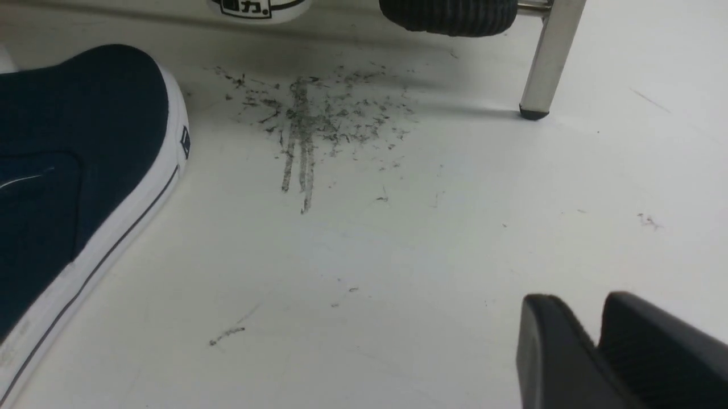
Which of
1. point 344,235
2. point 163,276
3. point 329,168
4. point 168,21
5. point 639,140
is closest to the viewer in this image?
point 163,276

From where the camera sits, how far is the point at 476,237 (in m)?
0.30

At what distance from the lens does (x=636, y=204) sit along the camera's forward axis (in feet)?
1.08

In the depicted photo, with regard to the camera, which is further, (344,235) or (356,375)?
(344,235)

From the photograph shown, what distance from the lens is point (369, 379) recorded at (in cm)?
23.0

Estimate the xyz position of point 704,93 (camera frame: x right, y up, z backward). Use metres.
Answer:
(0.283, 0.103, -0.444)

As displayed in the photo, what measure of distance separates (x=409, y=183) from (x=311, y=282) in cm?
9.9

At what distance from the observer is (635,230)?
12.31 inches

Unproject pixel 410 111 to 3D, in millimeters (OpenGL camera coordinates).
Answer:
(27, 78, -391)

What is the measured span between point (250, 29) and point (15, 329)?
1.121ft

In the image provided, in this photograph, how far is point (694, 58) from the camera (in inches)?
19.42

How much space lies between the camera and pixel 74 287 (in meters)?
0.24

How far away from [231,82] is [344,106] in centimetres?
9.2

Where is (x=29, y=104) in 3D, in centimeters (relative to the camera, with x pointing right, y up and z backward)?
(-17.0, 5.4, -25.4)

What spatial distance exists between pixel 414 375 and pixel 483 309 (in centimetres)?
5.3

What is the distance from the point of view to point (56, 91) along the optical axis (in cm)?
27.3

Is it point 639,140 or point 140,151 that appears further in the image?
point 639,140

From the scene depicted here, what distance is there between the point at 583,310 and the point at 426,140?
0.521 ft

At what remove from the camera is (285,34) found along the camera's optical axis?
469 millimetres

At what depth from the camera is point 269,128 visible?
0.36m

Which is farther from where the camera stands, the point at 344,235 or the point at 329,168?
the point at 329,168

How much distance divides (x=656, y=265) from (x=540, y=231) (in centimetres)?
6.5

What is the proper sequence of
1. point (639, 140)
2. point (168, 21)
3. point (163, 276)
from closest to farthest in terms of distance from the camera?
point (163, 276) → point (639, 140) → point (168, 21)
